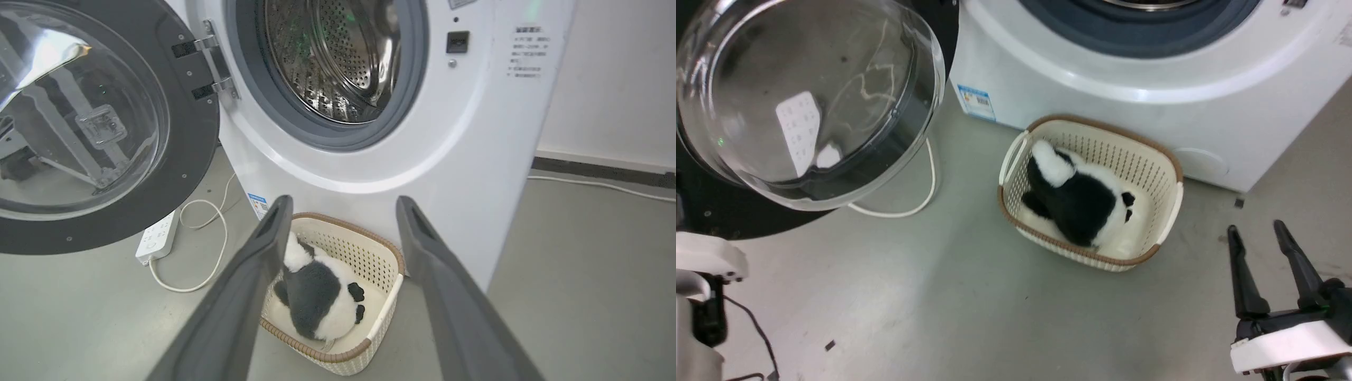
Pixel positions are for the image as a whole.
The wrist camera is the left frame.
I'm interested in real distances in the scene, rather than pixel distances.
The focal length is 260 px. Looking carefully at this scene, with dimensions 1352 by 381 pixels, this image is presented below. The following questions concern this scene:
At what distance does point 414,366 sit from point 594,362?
301mm

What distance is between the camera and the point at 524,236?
624mm

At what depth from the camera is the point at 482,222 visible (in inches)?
14.93

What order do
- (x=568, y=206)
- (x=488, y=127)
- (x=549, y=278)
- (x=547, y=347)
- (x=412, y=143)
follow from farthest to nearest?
(x=568, y=206) > (x=549, y=278) > (x=547, y=347) > (x=412, y=143) > (x=488, y=127)

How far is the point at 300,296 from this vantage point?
482mm

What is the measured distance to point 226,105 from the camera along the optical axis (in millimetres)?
538

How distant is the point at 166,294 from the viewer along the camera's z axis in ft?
2.211

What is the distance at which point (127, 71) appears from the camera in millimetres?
395

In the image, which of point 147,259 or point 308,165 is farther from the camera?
point 147,259

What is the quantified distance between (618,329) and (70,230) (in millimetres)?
971

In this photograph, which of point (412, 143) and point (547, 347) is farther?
point (547, 347)

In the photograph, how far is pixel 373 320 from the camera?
1.664 ft

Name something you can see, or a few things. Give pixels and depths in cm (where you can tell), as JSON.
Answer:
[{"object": "drum", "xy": [338, 59]}, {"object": "washing machine door", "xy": [184, 175], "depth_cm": 50.4}]

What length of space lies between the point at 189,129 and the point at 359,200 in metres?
0.341

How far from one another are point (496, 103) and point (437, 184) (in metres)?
0.134

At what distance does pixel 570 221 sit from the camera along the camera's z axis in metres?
0.630

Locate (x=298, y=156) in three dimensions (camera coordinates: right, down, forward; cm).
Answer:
(-7.6, -6.5, 53.2)

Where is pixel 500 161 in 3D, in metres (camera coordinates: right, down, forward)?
(0.199, -0.031, 0.312)
